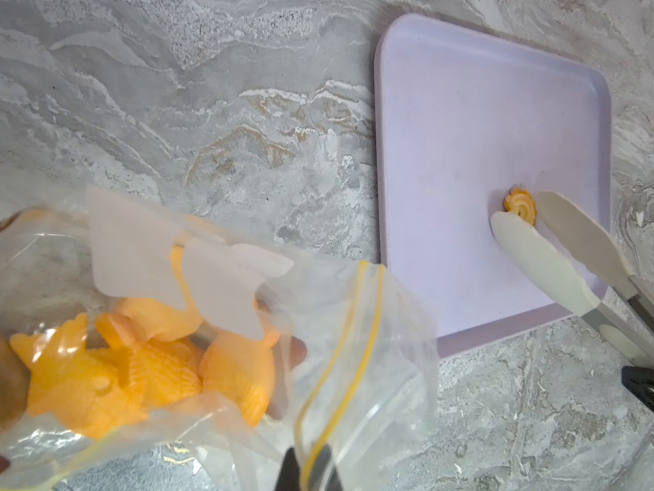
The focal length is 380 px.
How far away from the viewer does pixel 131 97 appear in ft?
0.566

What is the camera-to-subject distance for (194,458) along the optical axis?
0.634 ft

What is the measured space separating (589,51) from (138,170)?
44.6 cm

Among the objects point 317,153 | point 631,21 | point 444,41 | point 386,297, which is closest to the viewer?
point 317,153

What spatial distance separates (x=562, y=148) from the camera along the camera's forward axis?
37.1cm

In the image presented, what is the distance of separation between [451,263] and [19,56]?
0.277m

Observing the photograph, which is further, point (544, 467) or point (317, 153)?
point (544, 467)

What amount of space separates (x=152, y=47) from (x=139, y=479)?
0.639ft

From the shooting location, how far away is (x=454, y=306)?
0.299 metres

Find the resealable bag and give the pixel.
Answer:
(400,350)

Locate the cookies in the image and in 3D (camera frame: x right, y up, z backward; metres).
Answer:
(138, 376), at (-0.072, -0.047, -0.142)

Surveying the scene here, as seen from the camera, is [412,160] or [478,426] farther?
[478,426]

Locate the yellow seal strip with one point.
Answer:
(367, 356)

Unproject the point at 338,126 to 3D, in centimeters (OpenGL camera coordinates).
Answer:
(0.6, 6.9, -23.5)

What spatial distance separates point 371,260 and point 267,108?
111 mm

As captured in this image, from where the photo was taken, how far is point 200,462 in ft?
0.626

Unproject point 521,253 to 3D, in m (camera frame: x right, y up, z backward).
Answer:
(0.152, -0.006, -0.308)

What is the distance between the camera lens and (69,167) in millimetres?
160

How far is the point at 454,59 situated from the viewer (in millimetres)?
287

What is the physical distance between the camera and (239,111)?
201 millimetres
